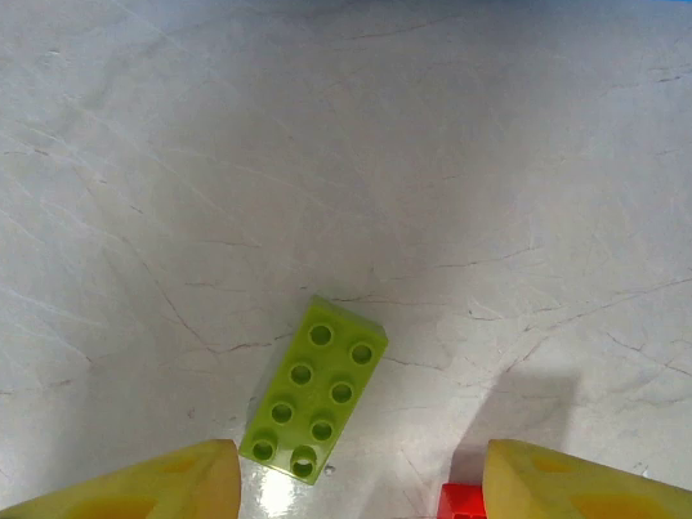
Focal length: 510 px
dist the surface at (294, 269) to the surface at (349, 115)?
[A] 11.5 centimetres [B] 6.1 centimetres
[B]
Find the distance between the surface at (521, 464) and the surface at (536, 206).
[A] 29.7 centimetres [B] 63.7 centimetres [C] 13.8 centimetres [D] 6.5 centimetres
[C]
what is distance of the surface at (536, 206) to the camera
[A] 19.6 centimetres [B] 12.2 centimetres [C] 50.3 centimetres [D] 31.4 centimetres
[A]
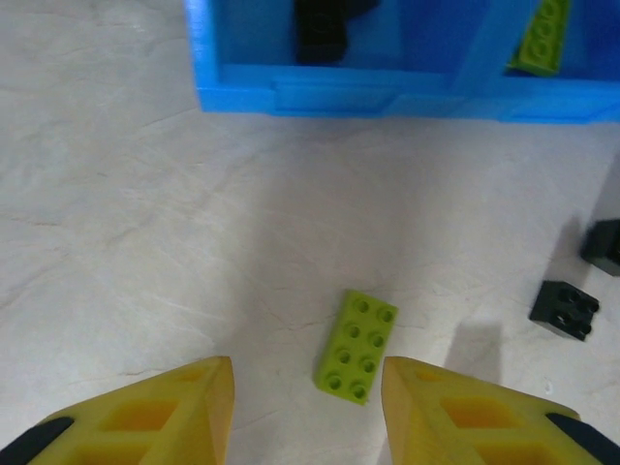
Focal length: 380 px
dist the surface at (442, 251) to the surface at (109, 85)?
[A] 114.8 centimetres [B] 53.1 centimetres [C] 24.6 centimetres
[C]
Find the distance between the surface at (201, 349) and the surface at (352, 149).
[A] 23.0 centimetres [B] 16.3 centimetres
[B]
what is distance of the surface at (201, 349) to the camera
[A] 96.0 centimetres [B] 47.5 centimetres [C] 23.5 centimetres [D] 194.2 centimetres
[C]
